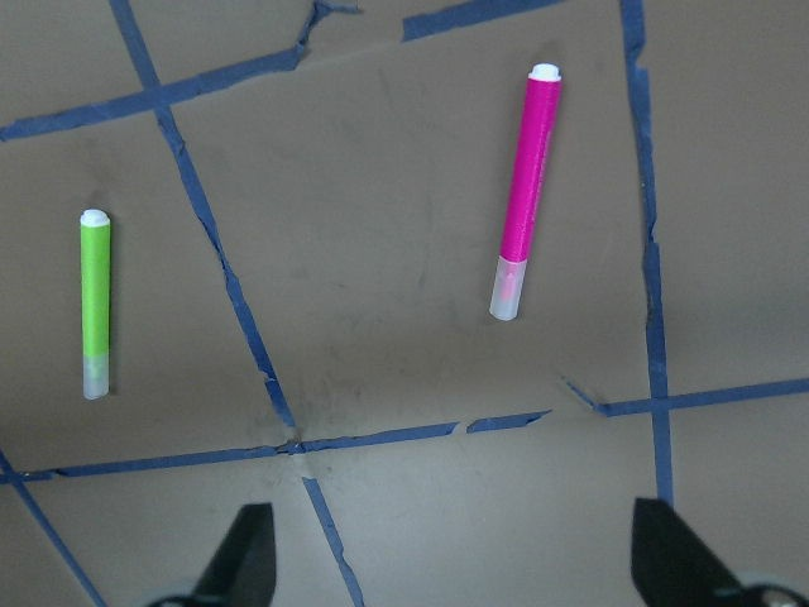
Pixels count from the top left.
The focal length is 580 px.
Tell me whether the hand should shift up or down, as the wrist camera sees it, to point at the pink pen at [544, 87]. Answer in a sentence.
Go up to aim at the pink pen.

Find the left/right offset of the pink pen relative to the tips of the gripper. Roughly is fine. Tell me briefly.
Roughly 5 cm to the right.

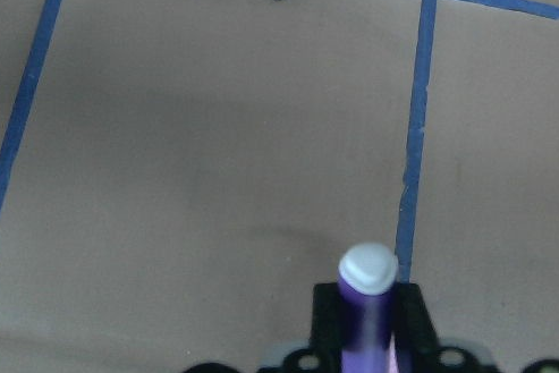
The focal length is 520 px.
Tell me whether the hand should shift up or down, as the wrist camera sees it, to point at the purple pen. Answer in a sentence.
Go up to aim at the purple pen.

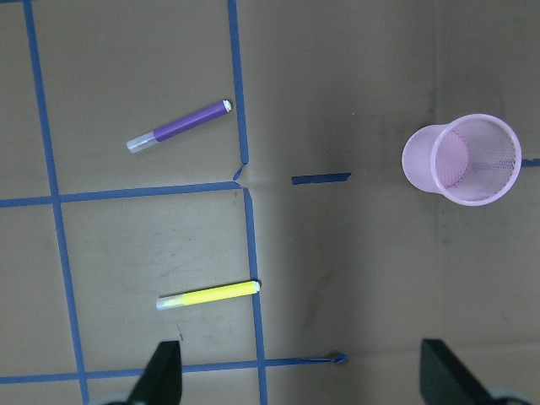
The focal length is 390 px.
Tell me whether the hand should shift up or down, as the wrist camera sees it, to point at the purple pen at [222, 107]. Answer in a sentence.
Go up to aim at the purple pen.

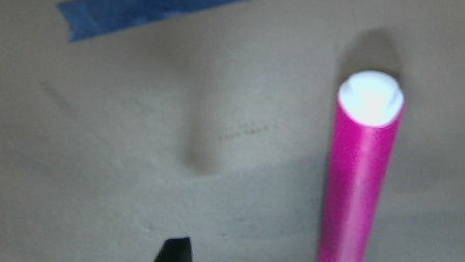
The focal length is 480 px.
Tell me whether the hand should shift up or down, as the wrist camera sees it, to point at the pink pen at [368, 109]. Answer in a sentence.
Go up to aim at the pink pen.

